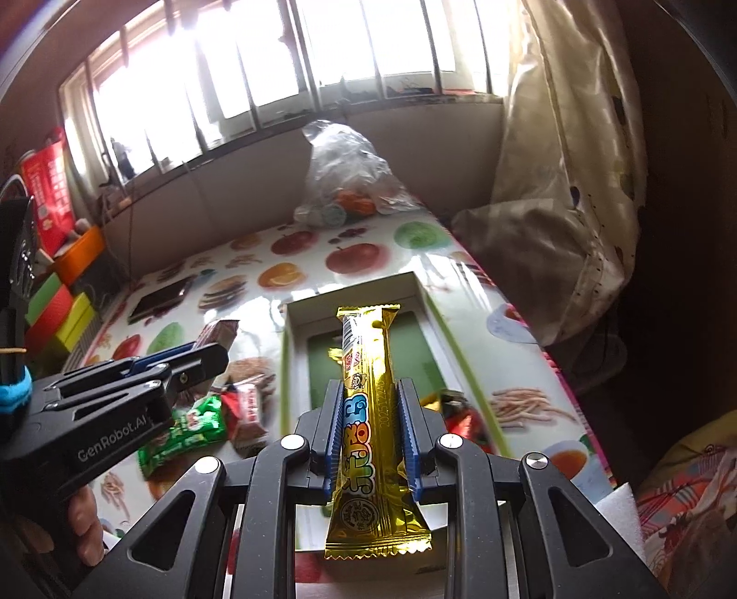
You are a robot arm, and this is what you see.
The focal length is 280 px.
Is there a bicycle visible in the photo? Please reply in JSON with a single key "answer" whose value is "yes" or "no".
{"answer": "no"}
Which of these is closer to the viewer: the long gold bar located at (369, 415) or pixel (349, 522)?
pixel (349, 522)
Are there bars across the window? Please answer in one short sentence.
Yes, there are bars across the window.
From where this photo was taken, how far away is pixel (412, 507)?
8.0 centimetres
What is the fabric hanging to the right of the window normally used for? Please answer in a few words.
Covering a window
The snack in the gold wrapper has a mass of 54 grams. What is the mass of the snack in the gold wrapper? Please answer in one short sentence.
The snack in the gold wrapper has a mass of 54 grams.
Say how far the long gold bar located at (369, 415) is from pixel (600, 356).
67.9 centimetres
